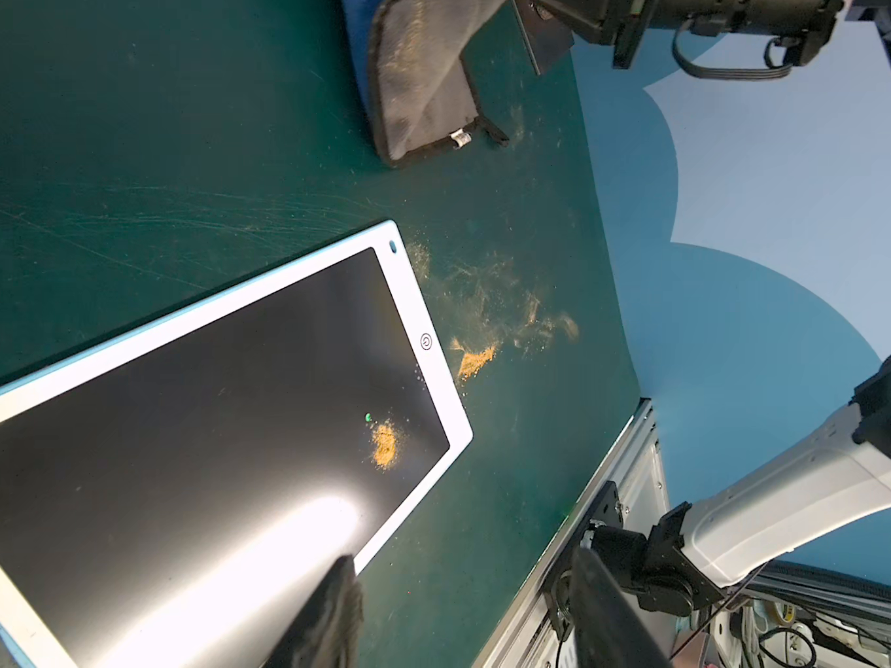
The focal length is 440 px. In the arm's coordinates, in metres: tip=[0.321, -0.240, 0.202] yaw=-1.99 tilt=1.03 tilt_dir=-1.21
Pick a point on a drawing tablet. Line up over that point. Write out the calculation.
Drawing tablet: pixel (186, 427)
Where the gripper would land: (172, 459)
Error right in the image ≈ 0.004 m
Error up in the image ≈ 0.014 m
Image right, in the arm's axes = (cos(yaw), sin(yaw)) = (cos(-1.99), sin(-1.99)) = (-0.407, -0.913)
Image up, in the arm's axes = (-sin(yaw), cos(yaw)) = (0.913, -0.407)
Move = error right · image right + error up · image up = 0.004 · (-0.407, -0.913) + 0.014 · (0.913, -0.407) = (0.011, -0.009) m
New position = tip + move = (0.321, -0.240) + (0.011, -0.009) = (0.332, -0.249) m
Distance to move = √(0.011² + (-0.009)²) = 0.014 m
Lined up before moving (within 0.02 m)? 0.014 < 0.02, so yes
